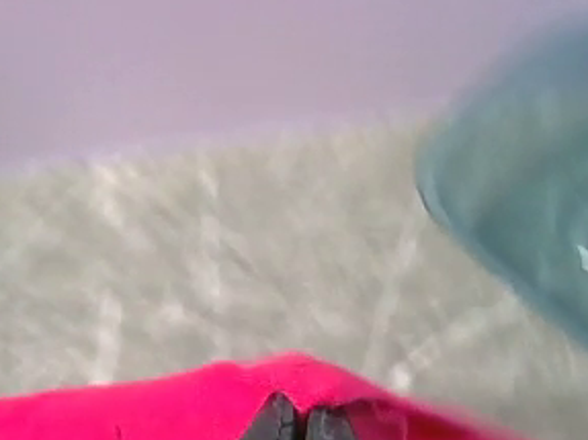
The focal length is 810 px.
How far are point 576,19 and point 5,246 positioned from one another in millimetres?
586

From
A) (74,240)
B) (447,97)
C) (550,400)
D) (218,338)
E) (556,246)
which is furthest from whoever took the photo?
(74,240)

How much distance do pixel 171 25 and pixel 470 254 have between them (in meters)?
0.325

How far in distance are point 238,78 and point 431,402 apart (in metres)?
0.352

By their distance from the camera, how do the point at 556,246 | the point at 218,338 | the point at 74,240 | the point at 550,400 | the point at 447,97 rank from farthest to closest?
the point at 74,240, the point at 447,97, the point at 218,338, the point at 556,246, the point at 550,400

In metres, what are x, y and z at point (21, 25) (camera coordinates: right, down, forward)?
(-0.239, -0.169, 0.742)

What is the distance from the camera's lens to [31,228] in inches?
33.20

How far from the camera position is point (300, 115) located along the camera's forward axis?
79.7 centimetres

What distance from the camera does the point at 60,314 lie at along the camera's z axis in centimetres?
76.3

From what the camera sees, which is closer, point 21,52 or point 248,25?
point 248,25

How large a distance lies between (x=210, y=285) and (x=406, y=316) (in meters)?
0.186

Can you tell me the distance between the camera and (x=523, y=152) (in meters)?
0.711

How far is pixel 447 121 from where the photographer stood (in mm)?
741

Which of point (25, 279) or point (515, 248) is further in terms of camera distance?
point (25, 279)

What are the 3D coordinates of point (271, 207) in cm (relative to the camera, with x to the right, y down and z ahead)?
(-2.0, -1.0, 76.2)

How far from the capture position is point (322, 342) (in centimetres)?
65.9

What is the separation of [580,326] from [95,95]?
1.636 ft

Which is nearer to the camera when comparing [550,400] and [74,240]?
[550,400]

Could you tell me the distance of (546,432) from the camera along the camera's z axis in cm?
55.9

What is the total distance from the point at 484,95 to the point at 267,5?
202 mm

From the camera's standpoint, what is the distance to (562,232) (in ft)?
2.131

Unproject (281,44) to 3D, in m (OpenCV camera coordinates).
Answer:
(-0.010, -0.152, 0.728)

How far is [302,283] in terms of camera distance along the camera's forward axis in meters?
0.701
